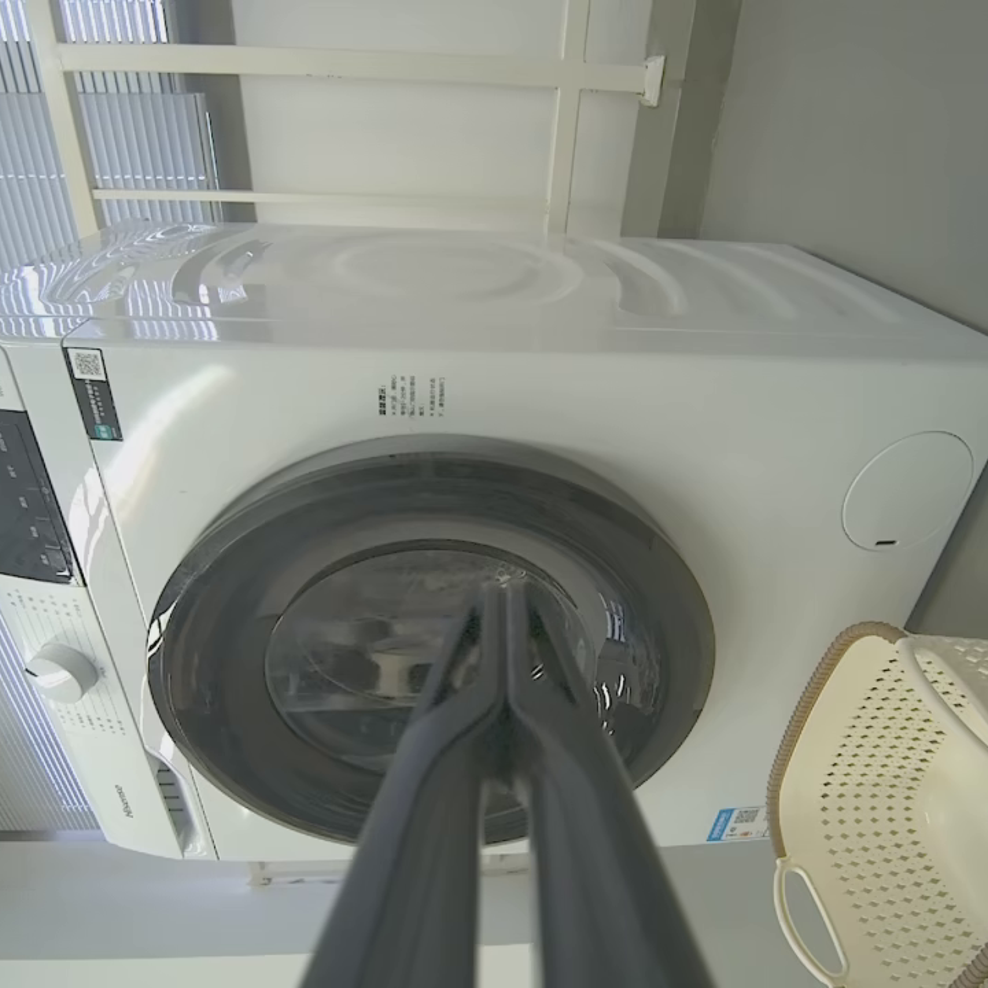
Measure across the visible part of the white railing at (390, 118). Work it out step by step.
Real size ≈ 76.3 cm
Edges: (50, 118), (577, 118)
Size in pixels = 577 − 50 = 527 px
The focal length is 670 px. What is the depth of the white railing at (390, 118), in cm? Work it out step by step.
Depth = focal length × real size / size in pixels = 670 × 76.3 / 527 = 97.0 cm
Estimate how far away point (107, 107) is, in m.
0.989
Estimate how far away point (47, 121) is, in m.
1.028
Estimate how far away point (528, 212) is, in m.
1.097
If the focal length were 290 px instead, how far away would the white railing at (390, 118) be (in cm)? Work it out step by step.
Depth = focal length × real size / size in pixels = 290 × 76.3 / 527 = 42.0 cm
